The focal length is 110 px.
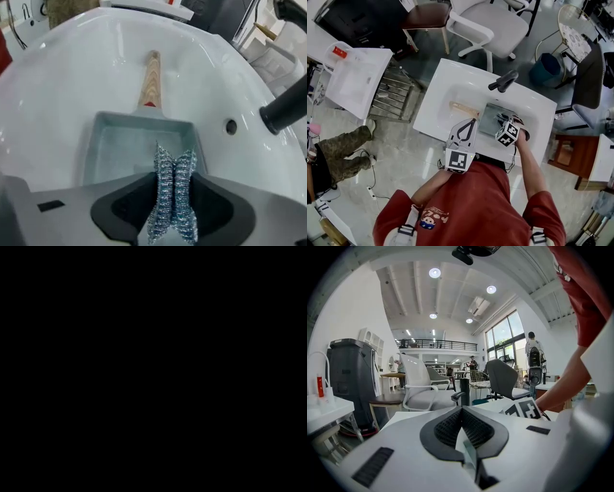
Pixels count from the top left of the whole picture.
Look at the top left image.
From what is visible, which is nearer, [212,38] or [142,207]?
[142,207]

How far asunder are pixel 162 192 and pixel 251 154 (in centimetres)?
10.4

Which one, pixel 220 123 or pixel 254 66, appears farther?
pixel 254 66

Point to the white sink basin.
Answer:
(52, 80)

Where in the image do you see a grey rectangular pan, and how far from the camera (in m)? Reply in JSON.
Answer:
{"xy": [121, 146], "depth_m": 0.178}

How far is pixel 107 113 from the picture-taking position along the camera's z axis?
0.17 m

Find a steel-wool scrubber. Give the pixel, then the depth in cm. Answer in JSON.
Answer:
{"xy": [173, 194], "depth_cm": 8.9}

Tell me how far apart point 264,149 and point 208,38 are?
0.30 metres

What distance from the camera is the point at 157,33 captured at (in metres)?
0.22

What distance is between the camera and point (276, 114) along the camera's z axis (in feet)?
0.26

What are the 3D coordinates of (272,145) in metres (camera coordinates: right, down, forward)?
(0.139, 0.028, 0.084)

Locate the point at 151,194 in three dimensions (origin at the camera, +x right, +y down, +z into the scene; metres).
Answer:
(-0.004, 0.063, 0.090)

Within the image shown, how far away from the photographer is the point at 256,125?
9.7cm

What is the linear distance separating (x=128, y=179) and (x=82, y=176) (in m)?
0.10

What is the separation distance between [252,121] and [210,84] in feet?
0.31

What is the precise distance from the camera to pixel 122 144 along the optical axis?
179 millimetres

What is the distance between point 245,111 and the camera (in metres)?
0.11

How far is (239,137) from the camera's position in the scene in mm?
106

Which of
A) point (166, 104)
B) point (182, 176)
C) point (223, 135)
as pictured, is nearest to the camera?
point (182, 176)

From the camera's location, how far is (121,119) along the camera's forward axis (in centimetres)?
17.6
